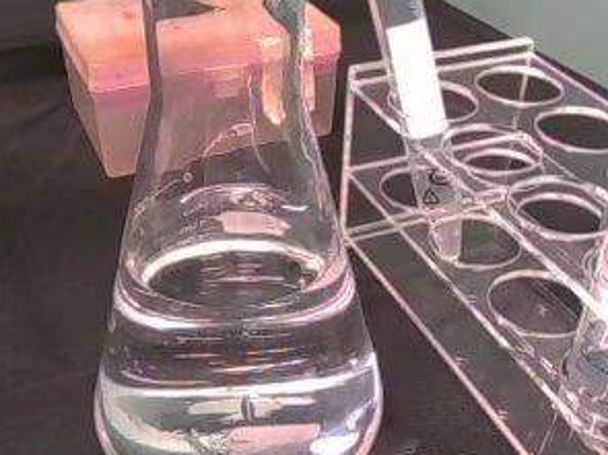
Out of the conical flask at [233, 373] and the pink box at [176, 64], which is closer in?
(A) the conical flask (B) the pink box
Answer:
B
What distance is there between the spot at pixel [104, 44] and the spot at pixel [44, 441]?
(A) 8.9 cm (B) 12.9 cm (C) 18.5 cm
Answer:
C
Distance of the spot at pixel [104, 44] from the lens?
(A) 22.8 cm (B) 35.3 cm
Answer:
B
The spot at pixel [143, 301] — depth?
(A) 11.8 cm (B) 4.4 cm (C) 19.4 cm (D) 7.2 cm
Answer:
C
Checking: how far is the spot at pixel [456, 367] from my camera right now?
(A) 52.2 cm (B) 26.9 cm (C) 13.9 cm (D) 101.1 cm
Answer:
B
